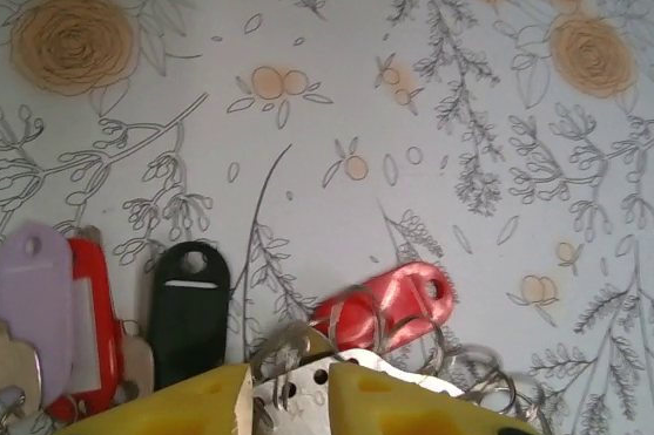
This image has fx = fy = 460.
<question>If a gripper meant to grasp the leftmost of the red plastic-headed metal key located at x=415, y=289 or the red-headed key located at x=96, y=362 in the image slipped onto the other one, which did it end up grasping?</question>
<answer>the red plastic-headed metal key</answer>
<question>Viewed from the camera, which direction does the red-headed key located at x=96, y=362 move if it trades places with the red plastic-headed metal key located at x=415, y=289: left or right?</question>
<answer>right</answer>
